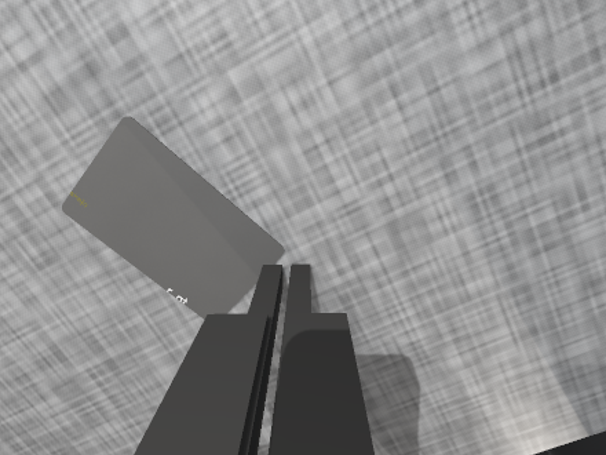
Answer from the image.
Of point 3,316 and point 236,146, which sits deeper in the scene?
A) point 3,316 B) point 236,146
A
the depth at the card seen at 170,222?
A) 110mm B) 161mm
B
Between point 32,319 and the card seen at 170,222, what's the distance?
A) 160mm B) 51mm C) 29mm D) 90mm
D
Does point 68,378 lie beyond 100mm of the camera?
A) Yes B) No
A
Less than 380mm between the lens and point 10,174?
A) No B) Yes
B
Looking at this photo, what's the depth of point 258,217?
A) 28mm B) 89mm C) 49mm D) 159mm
D
